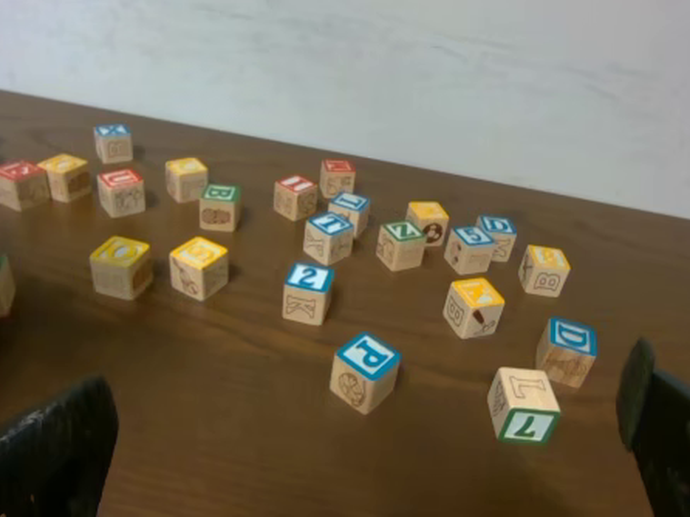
Input: If the cube at (122,271) were knocked straight sideways toward the closer of the photo's left and right edges, which edge would it head for, right or left?
Output: Left
Input: Which vertical line of a 3x3 composition grid lies closer to the yellow block at (198,253): left or right?
Output: Left
